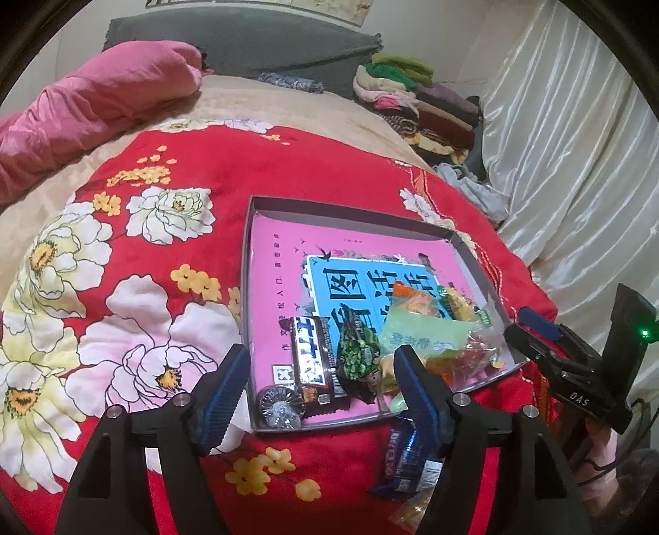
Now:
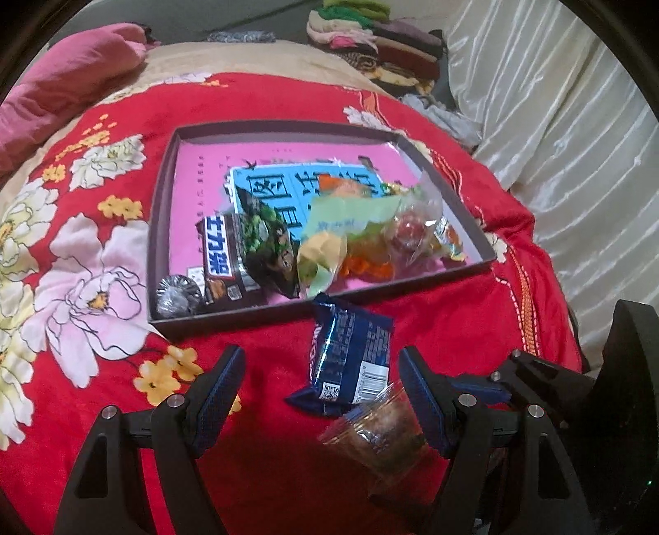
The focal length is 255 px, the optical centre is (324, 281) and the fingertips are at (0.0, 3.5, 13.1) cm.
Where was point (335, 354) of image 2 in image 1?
[412, 458]
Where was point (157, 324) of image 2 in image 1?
[261, 431]
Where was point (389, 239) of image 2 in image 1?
[455, 359]
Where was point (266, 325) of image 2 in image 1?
[353, 431]
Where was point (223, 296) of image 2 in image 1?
[313, 401]
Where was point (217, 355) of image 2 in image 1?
[308, 454]
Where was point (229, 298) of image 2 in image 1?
[318, 402]
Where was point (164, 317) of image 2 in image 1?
[271, 428]
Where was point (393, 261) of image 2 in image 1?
[454, 376]
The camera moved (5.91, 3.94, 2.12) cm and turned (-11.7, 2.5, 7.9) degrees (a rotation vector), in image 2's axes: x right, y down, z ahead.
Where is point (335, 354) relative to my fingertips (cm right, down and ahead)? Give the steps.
Same point in image 1: (412, 458)
Lens distortion: too large to triangulate
Depth by eye: about 13.4 cm
Right of the camera = (x - centre x) * depth / focal length = (335 - 324) * 13.4 / 255 = 0.6 cm
Down from the camera = (y - centre y) * depth / focal length = (354 - 281) * 13.4 / 255 = 3.8 cm
Offset = (right, down, depth) - fingertips = (0.6, 3.8, 13.4) - (0.0, 3.5, 13.1) = (0.6, 0.3, 0.3) cm
Would the fingertips close on that exact spot? yes
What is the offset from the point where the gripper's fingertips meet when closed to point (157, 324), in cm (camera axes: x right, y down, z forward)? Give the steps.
Same point in image 1: (261, 431)
Lens distortion: too large to triangulate
Depth by eye: about 11.4 cm
Right of the camera: about -8.9 cm
Down from the camera: about 2.3 cm
Offset = (right, down, depth) - fingertips = (-8.9, 2.3, 11.4) - (0.0, 3.5, 13.1) = (-8.9, -1.2, -1.7) cm
Would the fingertips close on that exact spot? no
